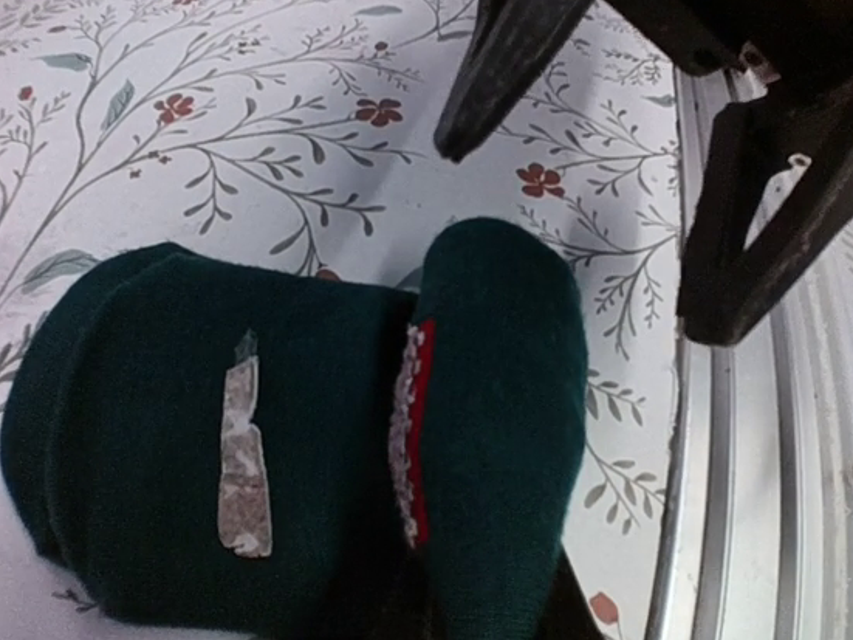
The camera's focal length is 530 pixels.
how far left right up down to get on the fabric @ column 126, row 431
About 6.9 cm left and 2.4 cm up.
Along the viewing direction, how far away is the fabric @ column 126, row 431?
I'd say 8.2 cm.
